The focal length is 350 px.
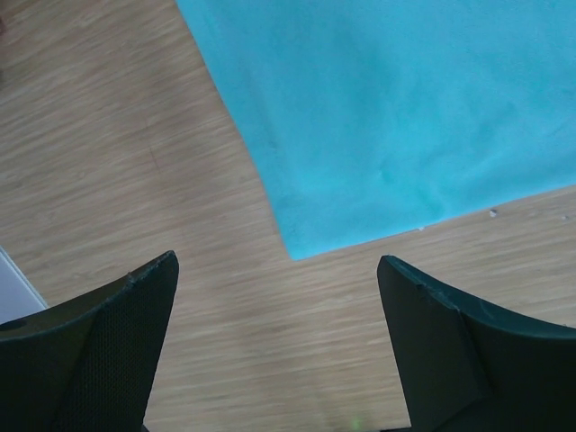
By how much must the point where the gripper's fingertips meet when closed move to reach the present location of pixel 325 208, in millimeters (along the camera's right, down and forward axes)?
(29, -25, 99)

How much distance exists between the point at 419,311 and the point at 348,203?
0.14 m

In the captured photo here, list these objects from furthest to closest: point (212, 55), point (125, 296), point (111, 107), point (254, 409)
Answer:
point (254, 409)
point (111, 107)
point (212, 55)
point (125, 296)

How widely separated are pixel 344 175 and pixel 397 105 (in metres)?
0.06

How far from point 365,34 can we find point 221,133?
10.8 cm

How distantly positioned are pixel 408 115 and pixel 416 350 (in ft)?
0.50

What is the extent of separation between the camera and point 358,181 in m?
0.24

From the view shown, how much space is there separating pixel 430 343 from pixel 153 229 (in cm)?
23.4

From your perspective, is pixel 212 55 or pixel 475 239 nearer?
pixel 212 55

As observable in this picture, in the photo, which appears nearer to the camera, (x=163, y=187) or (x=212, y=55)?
(x=212, y=55)

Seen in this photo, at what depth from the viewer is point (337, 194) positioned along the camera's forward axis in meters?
0.24

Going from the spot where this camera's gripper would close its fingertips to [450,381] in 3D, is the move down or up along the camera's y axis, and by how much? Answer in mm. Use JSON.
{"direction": "down", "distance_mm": 23}

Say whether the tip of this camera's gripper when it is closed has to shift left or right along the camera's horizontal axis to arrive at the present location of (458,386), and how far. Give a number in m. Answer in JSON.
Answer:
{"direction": "right", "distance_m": 0.044}

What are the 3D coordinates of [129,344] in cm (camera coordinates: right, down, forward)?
(-4.6, 3.6, 10.1)

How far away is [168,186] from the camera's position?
261 millimetres

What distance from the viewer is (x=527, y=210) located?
0.766ft

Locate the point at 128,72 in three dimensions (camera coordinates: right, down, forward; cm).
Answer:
(-10.5, -9.5, 22.8)

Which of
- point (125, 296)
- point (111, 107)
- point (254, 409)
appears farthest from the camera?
point (254, 409)

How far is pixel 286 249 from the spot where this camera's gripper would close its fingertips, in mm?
122

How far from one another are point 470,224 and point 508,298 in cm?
7.2

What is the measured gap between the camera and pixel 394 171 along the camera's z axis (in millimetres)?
231

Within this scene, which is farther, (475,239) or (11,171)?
(11,171)

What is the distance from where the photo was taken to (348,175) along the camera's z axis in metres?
0.24

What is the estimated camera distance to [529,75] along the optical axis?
0.20m

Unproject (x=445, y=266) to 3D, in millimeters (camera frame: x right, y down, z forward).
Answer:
(116, 36, 260)

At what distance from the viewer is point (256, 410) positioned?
363mm

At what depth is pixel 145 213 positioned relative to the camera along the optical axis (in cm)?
27.4
